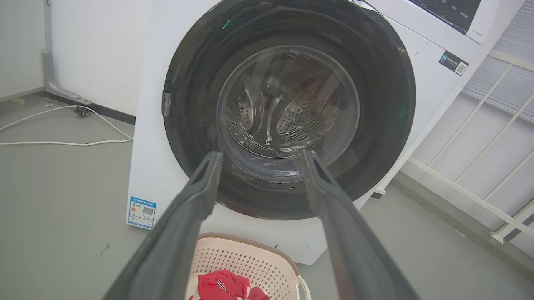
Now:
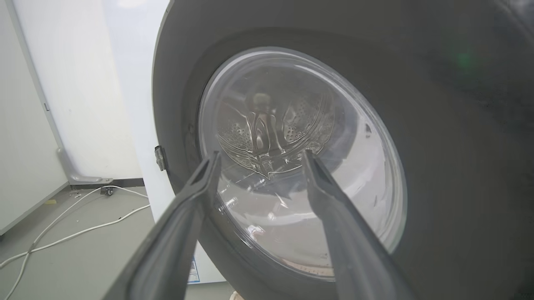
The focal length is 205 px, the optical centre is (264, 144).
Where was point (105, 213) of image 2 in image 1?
[73, 133]
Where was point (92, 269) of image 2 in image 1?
[45, 182]
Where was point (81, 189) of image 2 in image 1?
[55, 100]
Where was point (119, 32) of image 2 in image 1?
out of view
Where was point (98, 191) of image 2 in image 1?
[73, 108]
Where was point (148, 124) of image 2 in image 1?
[163, 64]
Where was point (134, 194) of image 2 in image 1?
[110, 126]
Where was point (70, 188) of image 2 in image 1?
[43, 95]
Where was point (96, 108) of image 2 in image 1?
[101, 24]
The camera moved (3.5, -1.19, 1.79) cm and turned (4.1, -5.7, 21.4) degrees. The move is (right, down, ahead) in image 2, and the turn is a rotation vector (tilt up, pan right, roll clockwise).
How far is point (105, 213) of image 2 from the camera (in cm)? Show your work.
Same point in image 1: (73, 133)
Lens distortion: too large to triangulate
Depth by eye ≈ 91.0 cm
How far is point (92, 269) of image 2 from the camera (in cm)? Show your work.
Same point in image 1: (45, 182)
Lens distortion: too large to triangulate
Depth by eye ≈ 65.6 cm
